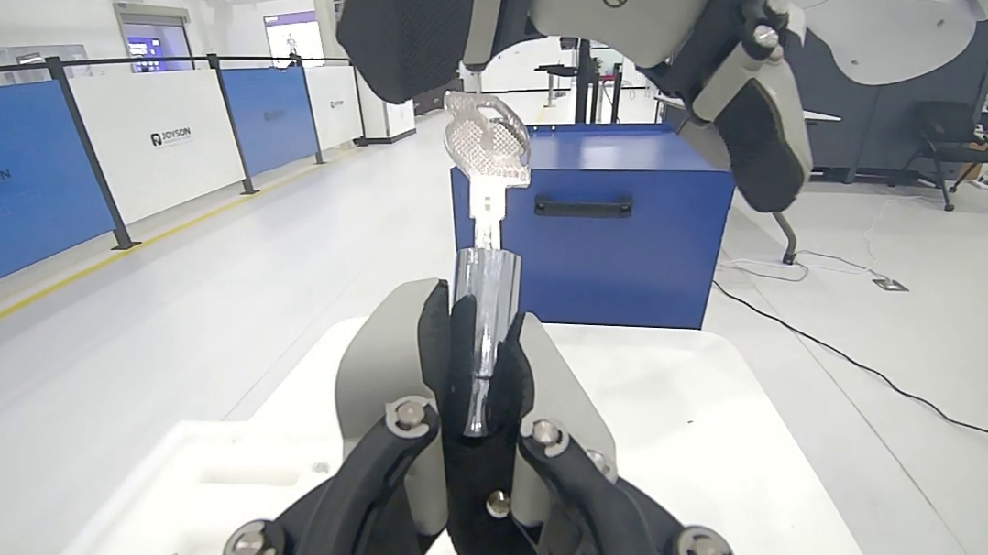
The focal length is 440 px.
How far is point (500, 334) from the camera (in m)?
0.11
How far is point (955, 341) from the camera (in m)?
1.62
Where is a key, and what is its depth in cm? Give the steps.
Position in the image: (486, 138)
Endpoints: (462, 170), (530, 170)
Size in pixels = 530 − 462 = 68 px
Physical size ≈ 2.0 cm
Depth = focal length × physical size / size in pixels = 440 × 2.0 / 68 = 12.9 cm
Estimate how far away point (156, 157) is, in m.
3.12
